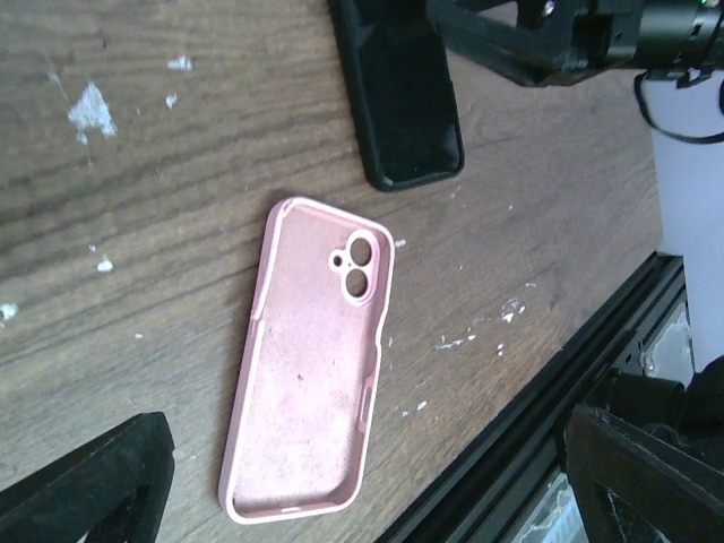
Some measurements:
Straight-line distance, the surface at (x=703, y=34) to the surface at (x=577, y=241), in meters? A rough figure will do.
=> 0.22 meters
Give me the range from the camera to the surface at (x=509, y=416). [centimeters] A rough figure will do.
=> 35 centimeters
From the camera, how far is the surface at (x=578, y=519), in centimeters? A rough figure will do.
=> 42 centimeters
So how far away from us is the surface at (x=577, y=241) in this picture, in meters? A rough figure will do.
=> 0.43 meters
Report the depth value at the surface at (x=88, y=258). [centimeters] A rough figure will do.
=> 17 centimeters
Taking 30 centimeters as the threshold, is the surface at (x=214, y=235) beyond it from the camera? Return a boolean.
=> false
